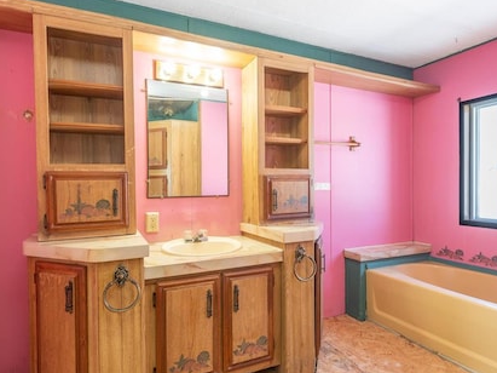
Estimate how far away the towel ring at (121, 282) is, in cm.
145.9
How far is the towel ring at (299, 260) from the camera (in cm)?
191.2
